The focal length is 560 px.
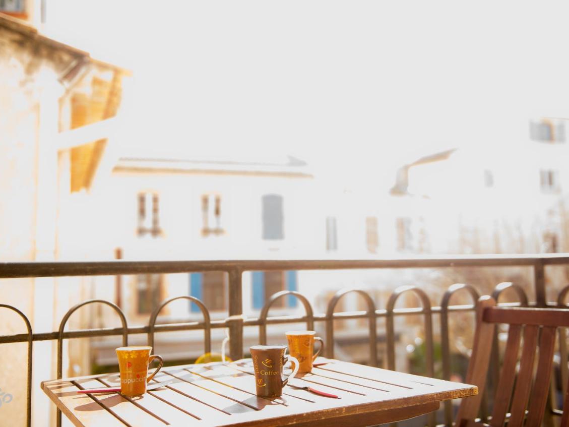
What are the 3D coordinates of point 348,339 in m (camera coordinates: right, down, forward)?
(2.43, 4.82, 21.40)

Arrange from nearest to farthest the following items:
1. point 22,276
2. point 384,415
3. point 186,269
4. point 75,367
point 384,415
point 22,276
point 186,269
point 75,367

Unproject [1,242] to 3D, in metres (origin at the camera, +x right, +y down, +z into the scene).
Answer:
(-2.68, 0.28, 5.31)

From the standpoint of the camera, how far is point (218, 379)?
56.9 inches

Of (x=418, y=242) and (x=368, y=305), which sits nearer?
(x=368, y=305)

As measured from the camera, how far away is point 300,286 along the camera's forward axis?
2212 centimetres

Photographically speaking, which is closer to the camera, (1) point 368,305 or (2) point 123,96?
(1) point 368,305

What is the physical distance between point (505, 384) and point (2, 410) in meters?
4.39

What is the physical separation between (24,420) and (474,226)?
17046mm

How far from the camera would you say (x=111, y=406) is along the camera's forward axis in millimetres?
1188

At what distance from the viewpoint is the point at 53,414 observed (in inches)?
219

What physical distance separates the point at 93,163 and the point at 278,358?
8.61 m

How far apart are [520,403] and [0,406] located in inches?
174

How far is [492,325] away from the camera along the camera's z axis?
2029 mm

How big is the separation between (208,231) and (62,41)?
1584 centimetres

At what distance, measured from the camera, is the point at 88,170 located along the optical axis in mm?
9964

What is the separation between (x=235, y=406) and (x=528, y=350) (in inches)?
47.7

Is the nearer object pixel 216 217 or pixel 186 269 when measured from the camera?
pixel 186 269

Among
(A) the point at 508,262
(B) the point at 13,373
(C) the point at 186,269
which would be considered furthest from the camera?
(B) the point at 13,373

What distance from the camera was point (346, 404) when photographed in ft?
3.73

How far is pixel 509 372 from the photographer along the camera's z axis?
1959 millimetres

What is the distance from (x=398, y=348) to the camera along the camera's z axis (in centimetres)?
2149

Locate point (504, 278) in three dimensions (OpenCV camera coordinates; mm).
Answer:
(6986, 2064, 17728)
